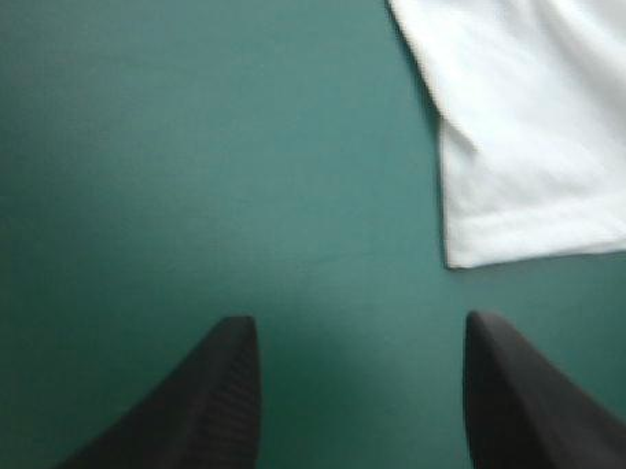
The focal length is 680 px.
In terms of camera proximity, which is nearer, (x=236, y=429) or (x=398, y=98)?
(x=236, y=429)

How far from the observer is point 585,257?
280 millimetres

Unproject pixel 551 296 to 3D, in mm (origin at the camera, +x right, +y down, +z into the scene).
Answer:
(98, 26, 278)

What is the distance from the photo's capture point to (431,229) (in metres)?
0.277

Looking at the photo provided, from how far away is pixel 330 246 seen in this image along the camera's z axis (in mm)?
275

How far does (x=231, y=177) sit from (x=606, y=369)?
171 millimetres

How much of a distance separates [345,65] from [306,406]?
0.139 m

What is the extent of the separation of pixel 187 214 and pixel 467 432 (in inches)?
7.03

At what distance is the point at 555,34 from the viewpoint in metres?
0.281

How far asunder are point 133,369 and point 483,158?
16.1 cm

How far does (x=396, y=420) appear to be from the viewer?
27.0 centimetres

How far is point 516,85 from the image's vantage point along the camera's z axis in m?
0.279

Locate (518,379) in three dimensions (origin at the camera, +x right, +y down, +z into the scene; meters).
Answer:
(0.028, 0.019, 0.091)

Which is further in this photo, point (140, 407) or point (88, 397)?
point (88, 397)

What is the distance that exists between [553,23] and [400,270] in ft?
0.411

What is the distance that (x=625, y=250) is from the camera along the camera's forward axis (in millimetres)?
281

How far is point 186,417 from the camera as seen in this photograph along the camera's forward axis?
8.6 centimetres

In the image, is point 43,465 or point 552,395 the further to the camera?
point 43,465

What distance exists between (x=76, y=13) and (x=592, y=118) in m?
0.217

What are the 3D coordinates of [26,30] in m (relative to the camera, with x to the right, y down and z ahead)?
(-0.113, -0.081, 0.274)

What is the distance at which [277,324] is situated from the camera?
0.891 ft
